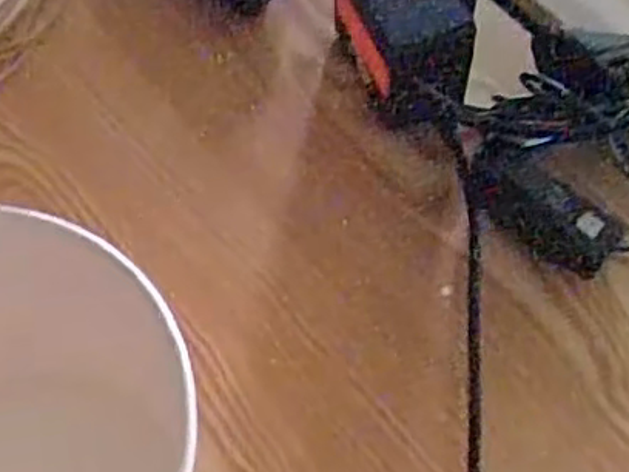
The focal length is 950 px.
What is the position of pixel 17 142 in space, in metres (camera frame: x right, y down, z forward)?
(-0.156, -0.049, 0.501)

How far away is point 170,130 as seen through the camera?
51.5cm

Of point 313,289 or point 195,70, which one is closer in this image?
point 313,289

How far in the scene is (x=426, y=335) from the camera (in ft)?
1.501

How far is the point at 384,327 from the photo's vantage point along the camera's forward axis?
1.513 ft

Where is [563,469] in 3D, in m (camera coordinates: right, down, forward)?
(0.111, 0.104, 0.426)

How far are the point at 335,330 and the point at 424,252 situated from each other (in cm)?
6.0

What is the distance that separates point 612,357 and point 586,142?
106 mm

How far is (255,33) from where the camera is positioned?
1.754 feet

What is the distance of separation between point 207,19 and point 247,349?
0.199 m

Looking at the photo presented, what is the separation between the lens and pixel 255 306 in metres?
0.466

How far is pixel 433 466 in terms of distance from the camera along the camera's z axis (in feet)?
1.407

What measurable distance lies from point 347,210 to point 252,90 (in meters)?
0.092

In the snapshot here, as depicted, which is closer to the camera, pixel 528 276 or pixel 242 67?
pixel 528 276

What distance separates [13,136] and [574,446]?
32.1 centimetres

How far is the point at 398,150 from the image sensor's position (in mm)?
498

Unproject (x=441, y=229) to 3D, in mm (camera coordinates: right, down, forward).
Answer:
(64, -3, 476)

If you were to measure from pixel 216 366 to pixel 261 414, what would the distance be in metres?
0.030

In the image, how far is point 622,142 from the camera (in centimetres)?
47.7

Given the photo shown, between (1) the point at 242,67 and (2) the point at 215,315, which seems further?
(1) the point at 242,67

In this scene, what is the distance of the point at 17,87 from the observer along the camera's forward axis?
517 mm
